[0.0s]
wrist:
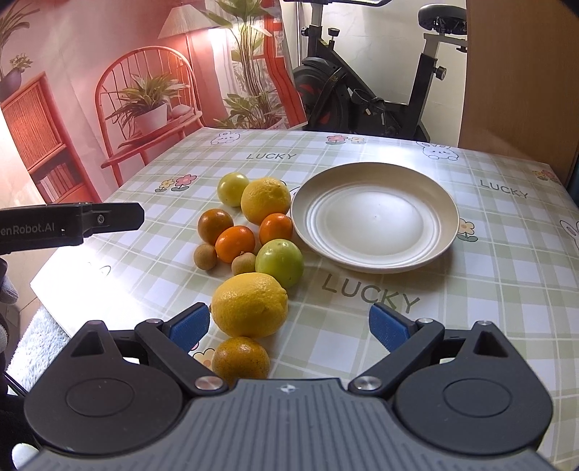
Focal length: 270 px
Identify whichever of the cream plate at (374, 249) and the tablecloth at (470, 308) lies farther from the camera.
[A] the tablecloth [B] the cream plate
B

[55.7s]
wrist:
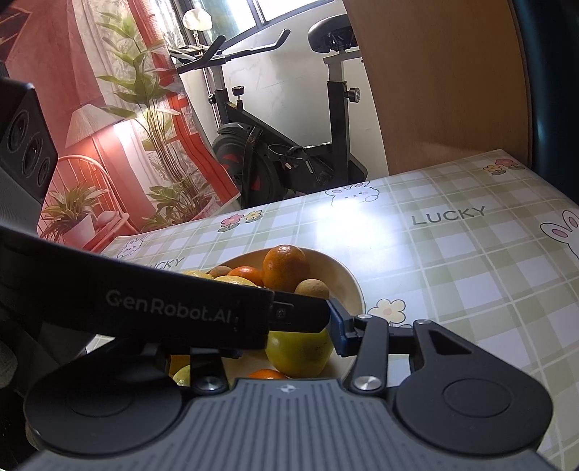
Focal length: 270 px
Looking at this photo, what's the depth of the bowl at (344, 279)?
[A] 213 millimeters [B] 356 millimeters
A

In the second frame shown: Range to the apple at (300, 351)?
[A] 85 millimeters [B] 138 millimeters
B

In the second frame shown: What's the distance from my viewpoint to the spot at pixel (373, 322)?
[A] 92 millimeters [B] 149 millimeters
A

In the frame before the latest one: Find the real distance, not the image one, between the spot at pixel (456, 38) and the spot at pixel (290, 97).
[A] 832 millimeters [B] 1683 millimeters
A

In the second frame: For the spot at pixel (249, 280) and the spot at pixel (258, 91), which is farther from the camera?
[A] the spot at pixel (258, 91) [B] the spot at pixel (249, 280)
A

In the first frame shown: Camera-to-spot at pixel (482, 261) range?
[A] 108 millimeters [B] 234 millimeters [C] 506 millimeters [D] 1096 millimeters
B

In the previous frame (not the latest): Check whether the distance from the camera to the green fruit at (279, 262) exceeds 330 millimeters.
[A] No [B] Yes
A

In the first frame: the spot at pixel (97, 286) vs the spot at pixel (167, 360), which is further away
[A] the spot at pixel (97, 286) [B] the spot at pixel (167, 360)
A

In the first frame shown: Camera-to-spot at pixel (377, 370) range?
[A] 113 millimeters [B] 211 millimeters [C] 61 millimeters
C

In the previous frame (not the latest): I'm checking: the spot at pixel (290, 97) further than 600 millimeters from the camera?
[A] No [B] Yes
B

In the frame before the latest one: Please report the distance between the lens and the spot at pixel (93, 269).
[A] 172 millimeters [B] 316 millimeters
B

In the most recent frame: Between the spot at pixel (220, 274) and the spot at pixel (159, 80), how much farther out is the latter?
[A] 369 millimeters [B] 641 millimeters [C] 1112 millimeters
B

